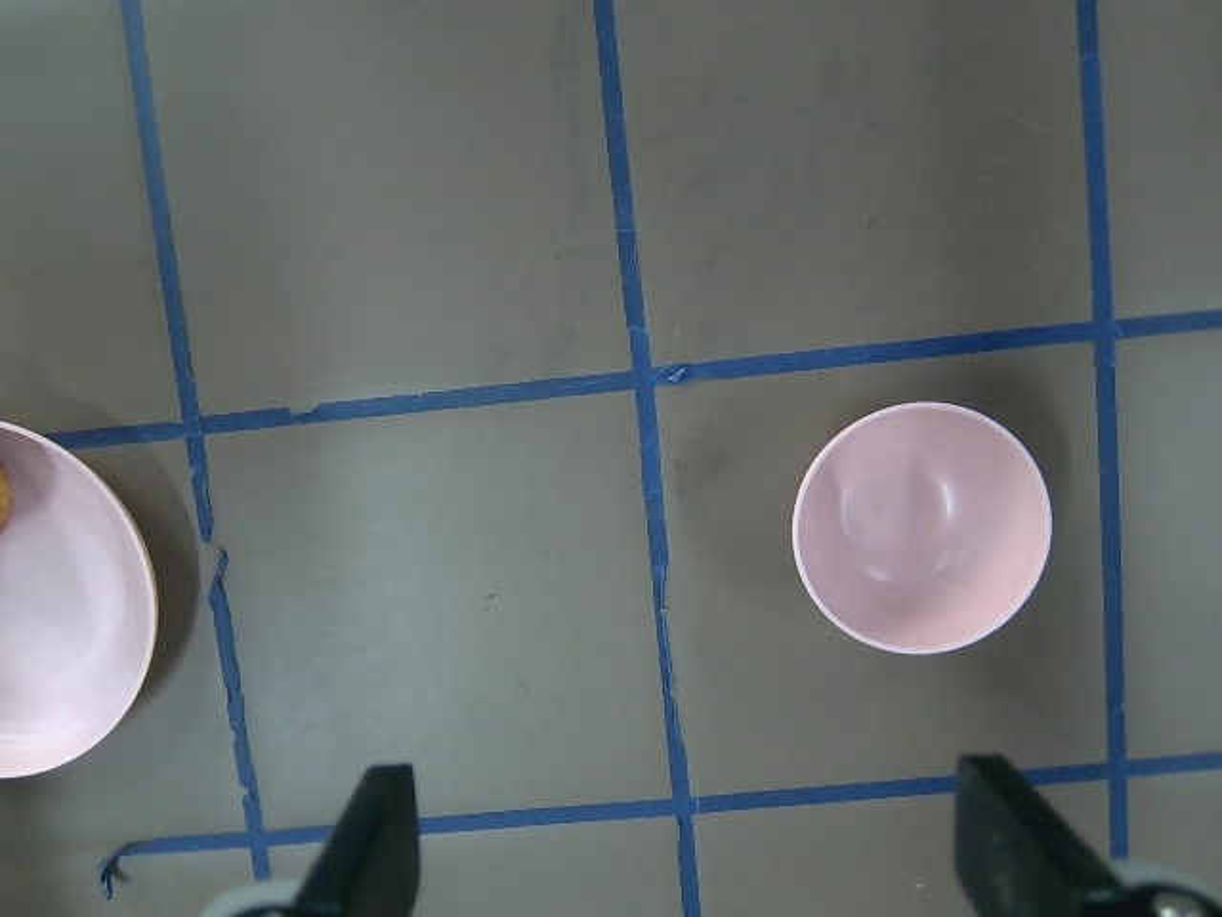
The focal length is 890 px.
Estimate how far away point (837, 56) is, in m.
0.440
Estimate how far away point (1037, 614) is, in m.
0.474
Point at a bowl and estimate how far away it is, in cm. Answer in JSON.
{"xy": [923, 514], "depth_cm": 46.2}
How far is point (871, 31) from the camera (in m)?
0.437
